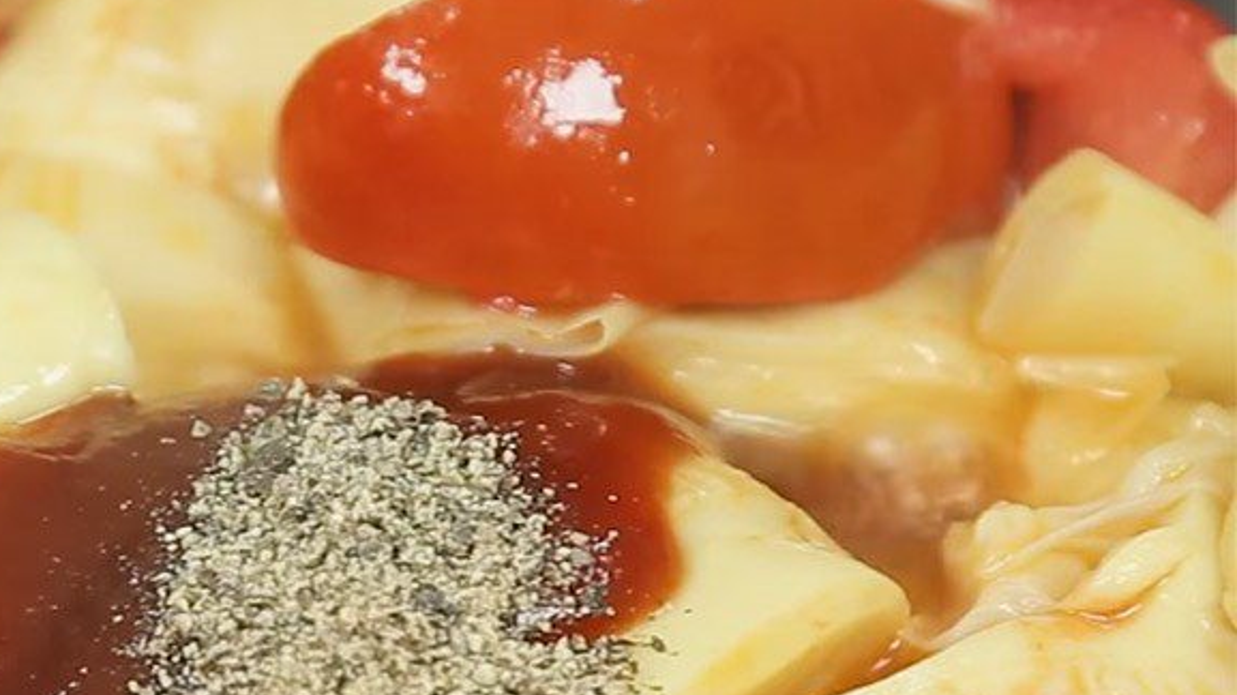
<question>distance from camera to the tomato wedge at (646, 134)? Round it.</question>
<answer>Somewhere near 0.25 metres.</answer>
<question>Camera distance of the dark brown sauce? Round it.</question>
<answer>0.22 metres, roughly.</answer>
